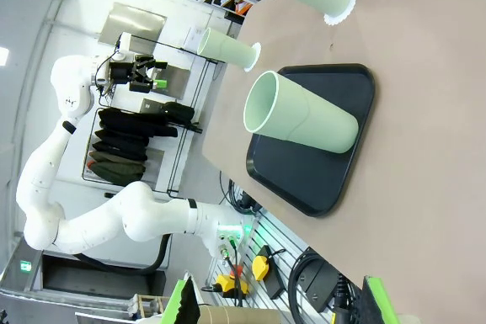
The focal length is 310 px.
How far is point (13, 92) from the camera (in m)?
2.078
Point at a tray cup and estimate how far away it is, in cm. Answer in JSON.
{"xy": [299, 115], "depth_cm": 36.8}
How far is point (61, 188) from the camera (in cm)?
297.8
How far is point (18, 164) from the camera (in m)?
2.637
